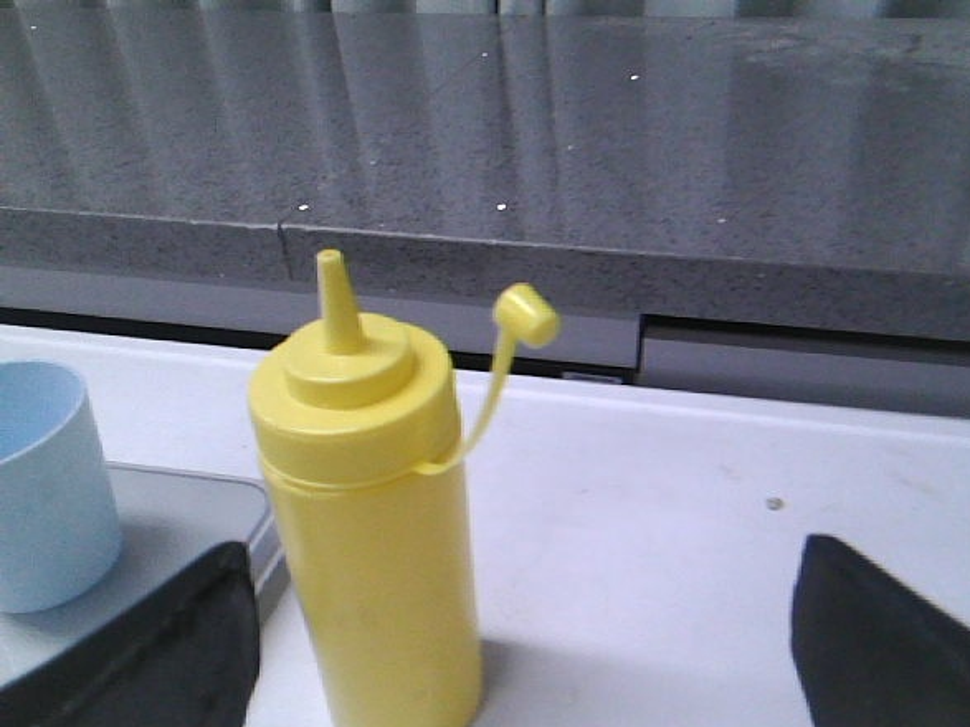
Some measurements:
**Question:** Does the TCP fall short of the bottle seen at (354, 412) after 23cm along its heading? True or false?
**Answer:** False.

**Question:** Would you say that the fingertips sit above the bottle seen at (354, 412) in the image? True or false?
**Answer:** False.

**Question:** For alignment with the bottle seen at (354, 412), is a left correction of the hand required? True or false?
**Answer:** True.

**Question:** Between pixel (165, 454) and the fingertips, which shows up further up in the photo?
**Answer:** Pixel (165, 454) is further up in the photo.

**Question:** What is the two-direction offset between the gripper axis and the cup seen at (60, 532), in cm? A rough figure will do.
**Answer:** It's 18cm left and 9cm down.

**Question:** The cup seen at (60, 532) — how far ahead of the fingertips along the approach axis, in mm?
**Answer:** 172mm ahead.

